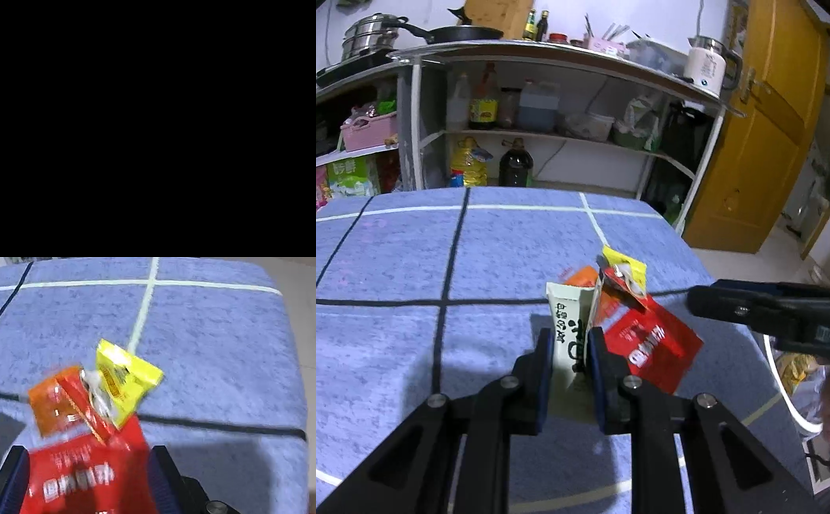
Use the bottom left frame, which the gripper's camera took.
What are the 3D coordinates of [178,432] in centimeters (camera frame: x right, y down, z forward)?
(1.4, 3.1, 19.1)

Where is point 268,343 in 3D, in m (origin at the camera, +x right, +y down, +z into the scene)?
(0.094, -0.034, 0.229)

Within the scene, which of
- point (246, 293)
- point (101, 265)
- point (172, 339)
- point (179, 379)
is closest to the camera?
point (179, 379)

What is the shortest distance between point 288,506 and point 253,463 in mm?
37

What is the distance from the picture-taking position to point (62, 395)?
0.207 metres

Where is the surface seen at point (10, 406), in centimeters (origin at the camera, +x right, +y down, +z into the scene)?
(-11.8, 1.8, 21.2)

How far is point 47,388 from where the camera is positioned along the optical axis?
213 millimetres

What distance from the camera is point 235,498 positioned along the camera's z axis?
16.2 centimetres

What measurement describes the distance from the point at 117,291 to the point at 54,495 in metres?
0.206

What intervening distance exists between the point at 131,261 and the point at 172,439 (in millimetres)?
220

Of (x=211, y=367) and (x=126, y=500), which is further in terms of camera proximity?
(x=211, y=367)

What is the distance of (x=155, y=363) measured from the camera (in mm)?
226

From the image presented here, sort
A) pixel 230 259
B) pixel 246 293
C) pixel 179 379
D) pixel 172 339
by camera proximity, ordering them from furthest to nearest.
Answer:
1. pixel 230 259
2. pixel 246 293
3. pixel 172 339
4. pixel 179 379

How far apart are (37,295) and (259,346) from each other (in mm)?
243

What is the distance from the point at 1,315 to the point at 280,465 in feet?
1.011

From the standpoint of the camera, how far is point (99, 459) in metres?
0.180

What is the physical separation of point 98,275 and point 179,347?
0.143 metres

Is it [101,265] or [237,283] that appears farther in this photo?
[101,265]

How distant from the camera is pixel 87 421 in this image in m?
0.187

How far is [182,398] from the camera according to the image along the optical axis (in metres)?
0.206

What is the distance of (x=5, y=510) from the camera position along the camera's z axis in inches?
2.79

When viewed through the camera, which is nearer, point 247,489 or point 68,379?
point 247,489

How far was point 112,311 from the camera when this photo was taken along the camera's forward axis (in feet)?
0.882
